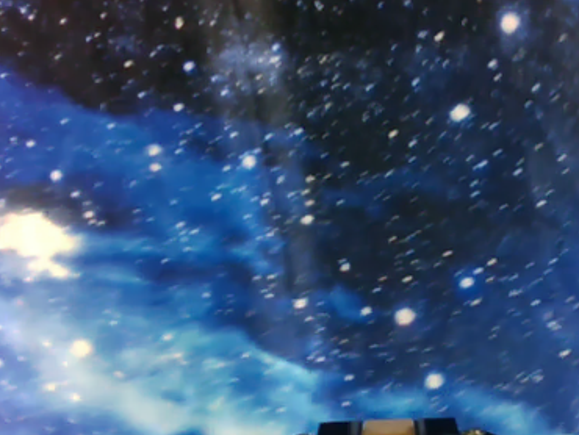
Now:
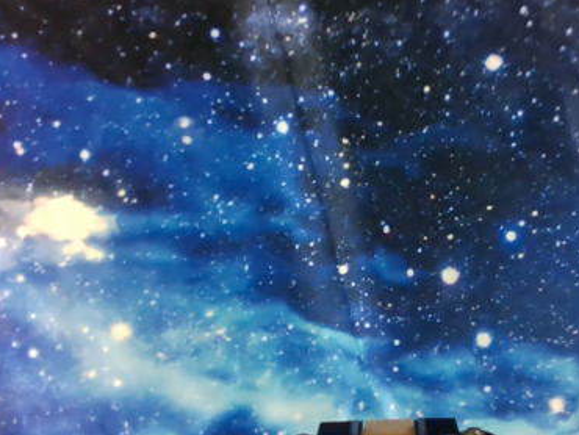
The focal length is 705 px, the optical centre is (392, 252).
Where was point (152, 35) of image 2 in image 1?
[127, 64]
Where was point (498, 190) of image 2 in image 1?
[457, 236]
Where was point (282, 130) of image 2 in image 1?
[248, 164]
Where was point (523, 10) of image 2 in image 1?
[492, 63]
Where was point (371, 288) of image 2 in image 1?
[327, 323]
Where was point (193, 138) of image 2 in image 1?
[161, 166]
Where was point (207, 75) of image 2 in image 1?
[178, 107]
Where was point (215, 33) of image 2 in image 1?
[188, 66]
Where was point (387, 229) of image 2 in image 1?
[345, 267]
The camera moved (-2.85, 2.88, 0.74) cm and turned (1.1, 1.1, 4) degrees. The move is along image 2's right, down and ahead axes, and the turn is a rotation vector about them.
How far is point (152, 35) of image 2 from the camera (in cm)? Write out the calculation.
Same point in image 1: (127, 64)
Lens distortion: small
Corrected for the turn = (127, 64) rotated by (-1.1, -1.1, -4) degrees = (101, 96)
Disparity in y = 96 − 35 = 61 px
Pixels from centre = 96 − 252 = -156 px
Depth = (focal length × move down − pixels from centre × move ahead) ÷ disparity = (705 × 2.88 − (-156) × 0.74) ÷ 61 = (2030.4 − (-115.44)) ÷ 61 = 2145.84 ÷ 61 = 35.2 cm
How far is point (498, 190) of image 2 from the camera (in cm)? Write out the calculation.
Same point in image 1: (457, 236)
Lens distortion: small
Corrected for the turn = (457, 236) rotated by (-1.1, -1.1, -4) degrees = (443, 246)
Disparity in y = 246 − 190 = 56 px
Pixels from centre = 246 − 252 = -6 px
Depth = (focal length × move down − pixels from centre × move ahead) ÷ disparity = (705 × 2.88 − (-6) × 0.74) ÷ 56 = (2030.4 − (-4.44)) ÷ 56 = 2034.84 ÷ 56 = 36.3 cm
